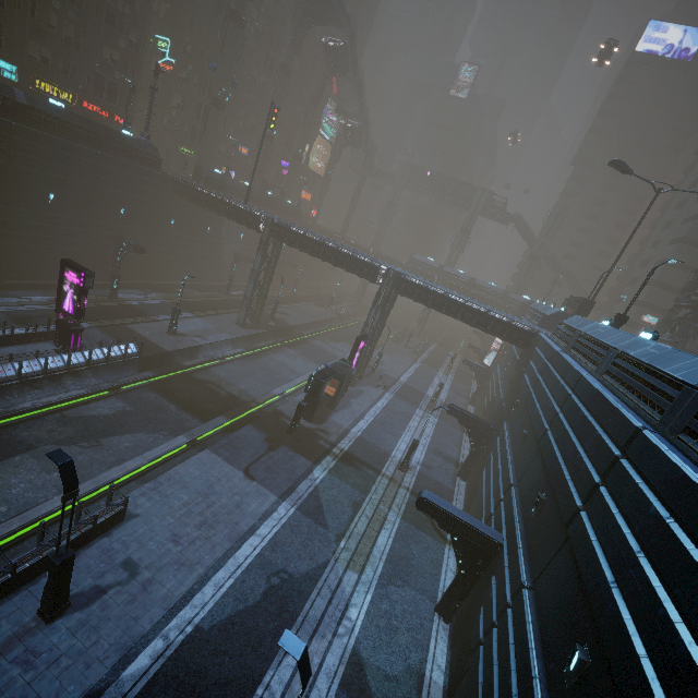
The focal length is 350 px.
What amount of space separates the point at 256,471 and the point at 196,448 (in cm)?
419

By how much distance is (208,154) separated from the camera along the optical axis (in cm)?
4562

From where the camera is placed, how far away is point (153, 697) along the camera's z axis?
9.91m

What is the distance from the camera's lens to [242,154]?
2327 inches

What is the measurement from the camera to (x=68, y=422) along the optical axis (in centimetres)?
1908

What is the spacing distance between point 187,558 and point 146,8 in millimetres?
54233

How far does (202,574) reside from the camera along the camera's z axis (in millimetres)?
13430

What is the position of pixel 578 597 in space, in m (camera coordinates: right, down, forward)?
(5.61, 6.07, 8.53)

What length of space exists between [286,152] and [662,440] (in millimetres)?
72420

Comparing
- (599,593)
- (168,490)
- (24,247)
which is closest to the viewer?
(599,593)

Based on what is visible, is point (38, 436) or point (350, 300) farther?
point (350, 300)

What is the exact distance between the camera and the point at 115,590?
39.1 ft

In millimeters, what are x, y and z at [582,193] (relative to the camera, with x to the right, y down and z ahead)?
(49436, -32842, 73750)

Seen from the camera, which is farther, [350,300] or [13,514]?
[350,300]

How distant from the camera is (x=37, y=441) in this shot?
56.9ft

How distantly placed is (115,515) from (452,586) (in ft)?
46.5

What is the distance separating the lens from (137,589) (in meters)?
12.2

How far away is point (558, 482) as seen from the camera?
39.0 feet

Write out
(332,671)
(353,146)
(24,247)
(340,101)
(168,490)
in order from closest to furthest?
(332,671)
(168,490)
(24,247)
(340,101)
(353,146)

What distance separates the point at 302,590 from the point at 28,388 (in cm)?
1832

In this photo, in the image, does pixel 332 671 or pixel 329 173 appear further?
pixel 329 173

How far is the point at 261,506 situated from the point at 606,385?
630 inches

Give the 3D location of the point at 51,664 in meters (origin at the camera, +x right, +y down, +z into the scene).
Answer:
(-8.32, 8.83, 9.77)
